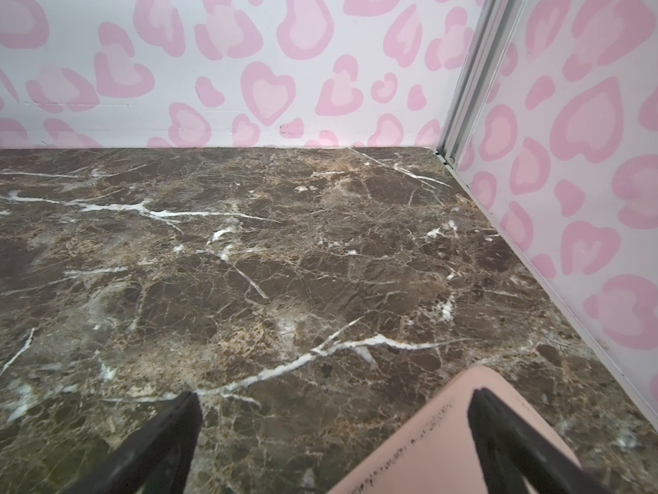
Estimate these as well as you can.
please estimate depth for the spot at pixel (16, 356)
7.2 inches
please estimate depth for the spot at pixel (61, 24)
12.3 inches
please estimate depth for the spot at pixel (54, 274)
8.9 inches
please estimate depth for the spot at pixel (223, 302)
8.6 inches
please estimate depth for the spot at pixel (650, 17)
9.0 inches
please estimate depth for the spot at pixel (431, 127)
17.8 inches
